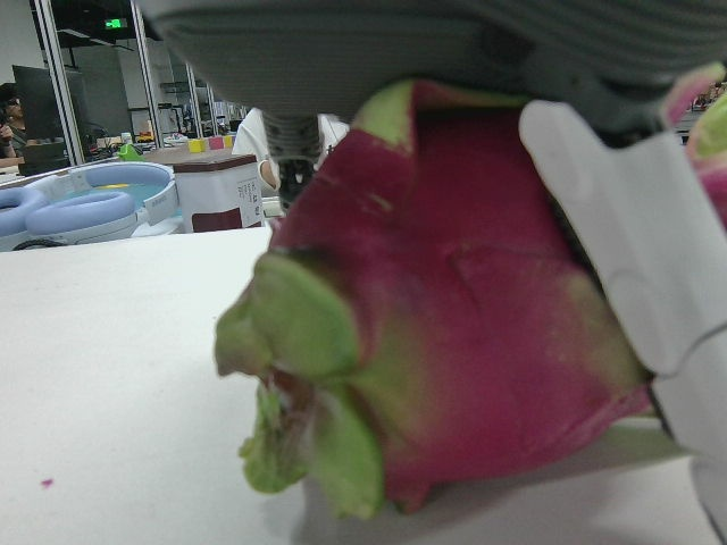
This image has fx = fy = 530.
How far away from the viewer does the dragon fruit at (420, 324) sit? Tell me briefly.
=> The range from the camera to the dragon fruit at (420, 324) is 9.3 cm.
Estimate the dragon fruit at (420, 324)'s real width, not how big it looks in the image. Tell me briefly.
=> To fit around the dragon fruit at (420, 324), the fingers should spread 6.2 cm.
